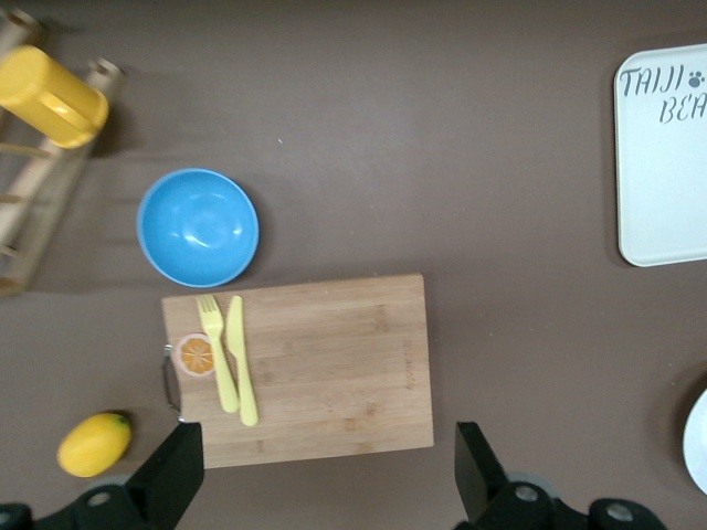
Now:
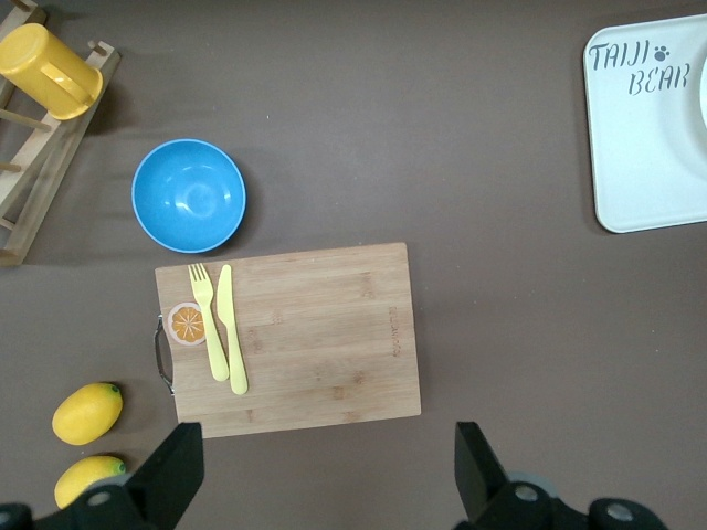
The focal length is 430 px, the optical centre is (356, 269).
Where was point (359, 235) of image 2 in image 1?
[374, 266]
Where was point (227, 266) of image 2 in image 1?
[237, 297]
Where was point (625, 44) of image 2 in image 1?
[659, 69]
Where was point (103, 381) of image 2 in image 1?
[110, 410]
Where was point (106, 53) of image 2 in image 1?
[109, 73]
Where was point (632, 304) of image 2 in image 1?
[651, 337]
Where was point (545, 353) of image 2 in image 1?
[560, 386]
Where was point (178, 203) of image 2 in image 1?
[186, 235]
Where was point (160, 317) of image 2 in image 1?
[168, 347]
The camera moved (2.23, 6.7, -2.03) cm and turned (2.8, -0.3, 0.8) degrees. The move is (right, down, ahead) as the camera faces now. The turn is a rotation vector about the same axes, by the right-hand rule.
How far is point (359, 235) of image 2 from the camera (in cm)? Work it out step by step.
In image 1: (374, 266)
Lens distortion: small
Without the rotation = (374, 266) rotated by (-2.8, 0.3, -0.8) degrees = (376, 287)
Parallax in y = 287 − 235 = 52 px
Pixels from centre = 287 − 269 = 18 px
Depth = (focal length × move down − pixels from centre × move ahead) ÷ parallax = (430 × 6.7 − 18 × (-2.03)) ÷ 52 = (2881 − (-36.54)) ÷ 52 = 2917.54 ÷ 52 = 56.1 cm
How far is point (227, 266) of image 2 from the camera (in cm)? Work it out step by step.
In image 1: (237, 297)
Lens distortion: small
Without the rotation = (237, 297) rotated by (-2.8, 0.3, -0.8) degrees = (239, 320)
Parallax in y = 320 − 266 = 54 px
Pixels from centre = 320 − 269 = 51 px
Depth = (focal length × move down − pixels from centre × move ahead) ÷ parallax = (430 × 6.7 − 51 × (-2.03)) ÷ 54 = (2881 − (-103.53)) ÷ 54 = 2984.53 ÷ 54 = 55.3 cm
